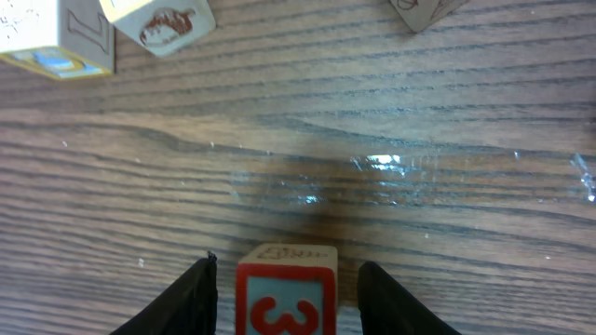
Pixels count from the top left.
fingertips to the plain cube near x=425, y=18 along approach axis (cm) = 4.9
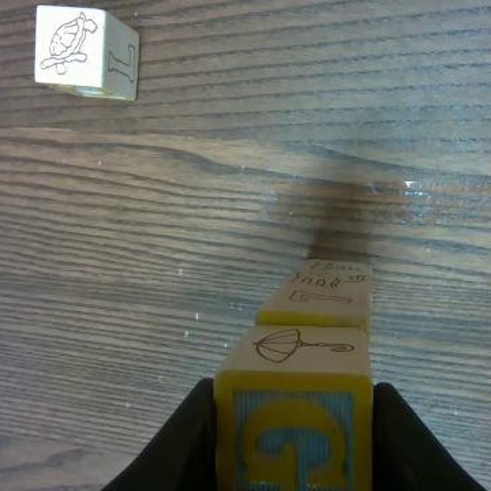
fingertips to the turtle drawing near x=70, y=36 along approach axis (cm) = 12.3
